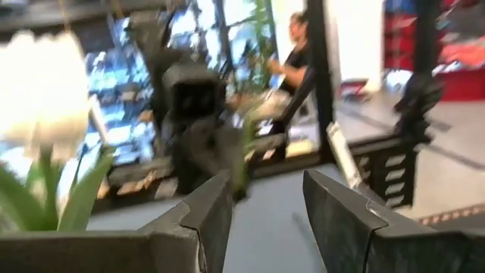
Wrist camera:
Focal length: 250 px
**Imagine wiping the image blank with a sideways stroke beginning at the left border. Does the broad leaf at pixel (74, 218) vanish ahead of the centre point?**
yes

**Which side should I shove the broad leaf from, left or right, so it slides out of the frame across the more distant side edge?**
left

